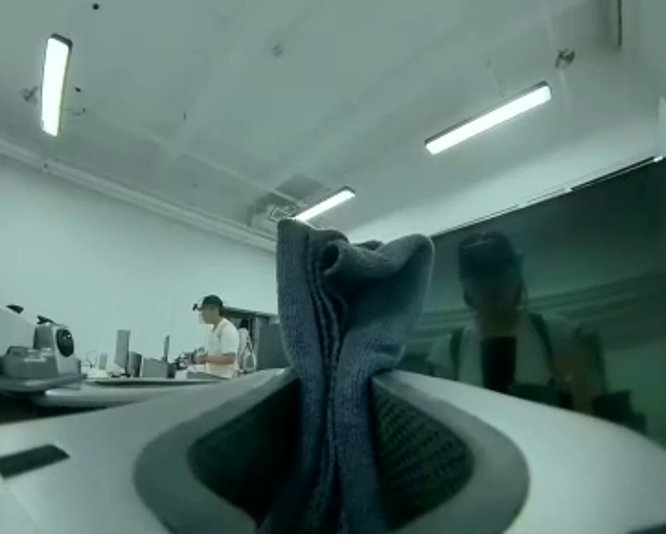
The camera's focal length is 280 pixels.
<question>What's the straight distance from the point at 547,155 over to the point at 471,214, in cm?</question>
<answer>99.9</answer>
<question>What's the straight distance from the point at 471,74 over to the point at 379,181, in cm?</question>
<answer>183.3</answer>
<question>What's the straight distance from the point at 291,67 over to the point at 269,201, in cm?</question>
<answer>238.0</answer>
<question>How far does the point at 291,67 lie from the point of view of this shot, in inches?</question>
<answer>88.2</answer>
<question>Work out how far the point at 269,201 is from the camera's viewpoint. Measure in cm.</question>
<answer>437.4</answer>
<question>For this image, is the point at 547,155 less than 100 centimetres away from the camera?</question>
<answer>No</answer>
